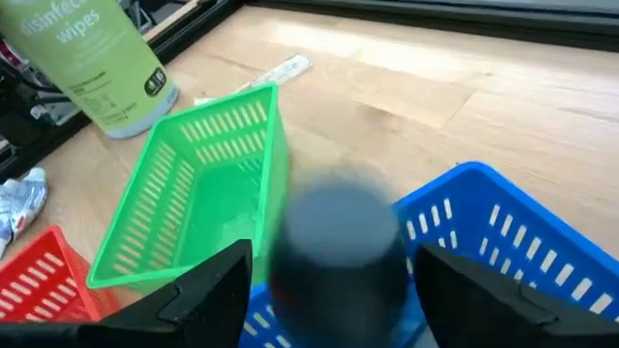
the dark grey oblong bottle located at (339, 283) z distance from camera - 0.102 m
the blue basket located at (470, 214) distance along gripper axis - 0.054 m
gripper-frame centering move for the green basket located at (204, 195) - Left 0.092 m, down 0.051 m
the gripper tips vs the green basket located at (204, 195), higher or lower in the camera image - Lower
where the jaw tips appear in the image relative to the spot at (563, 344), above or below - Above
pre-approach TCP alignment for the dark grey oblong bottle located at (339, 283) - Right 0.002 m, down 0.004 m
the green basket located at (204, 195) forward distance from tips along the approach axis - 0.189 m
